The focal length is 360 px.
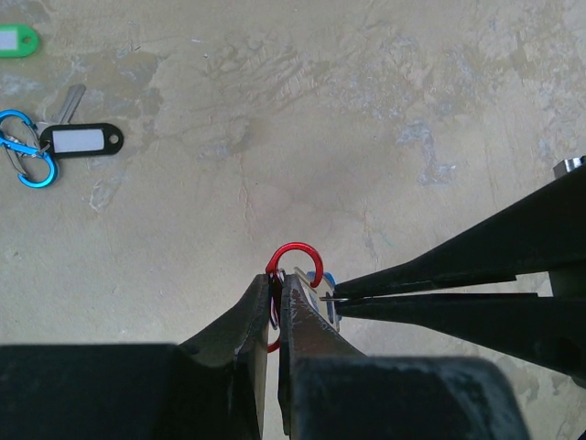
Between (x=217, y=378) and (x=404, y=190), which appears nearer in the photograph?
(x=217, y=378)

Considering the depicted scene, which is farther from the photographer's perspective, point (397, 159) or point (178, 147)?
point (397, 159)

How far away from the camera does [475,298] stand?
0.096 m

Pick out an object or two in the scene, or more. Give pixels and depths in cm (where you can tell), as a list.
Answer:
- black tag (83, 140): 23.1 cm
- blue tag (328, 274)
- red clip (293, 246): 14.9 cm
- thin wire ring (324, 298)
- blue clip (28, 151): 21.9 cm

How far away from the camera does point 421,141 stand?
0.288m

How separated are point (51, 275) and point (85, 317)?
34 millimetres

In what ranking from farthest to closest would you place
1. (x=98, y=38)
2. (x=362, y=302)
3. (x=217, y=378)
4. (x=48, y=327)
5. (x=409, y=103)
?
1. (x=409, y=103)
2. (x=98, y=38)
3. (x=48, y=327)
4. (x=362, y=302)
5. (x=217, y=378)

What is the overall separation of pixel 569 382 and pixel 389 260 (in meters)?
0.189

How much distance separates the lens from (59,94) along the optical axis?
23.4cm

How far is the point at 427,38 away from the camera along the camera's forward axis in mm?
300

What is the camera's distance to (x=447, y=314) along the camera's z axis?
0.100m

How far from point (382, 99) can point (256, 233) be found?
0.147 meters

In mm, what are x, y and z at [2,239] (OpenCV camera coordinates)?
(-183, 10, 218)

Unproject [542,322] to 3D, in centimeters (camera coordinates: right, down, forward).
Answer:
(5.6, 2.2, 8.0)

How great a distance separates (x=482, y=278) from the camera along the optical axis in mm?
94

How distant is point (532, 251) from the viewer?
0.271ft

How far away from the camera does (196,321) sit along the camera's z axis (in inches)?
9.35

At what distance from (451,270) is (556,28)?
36.3 cm
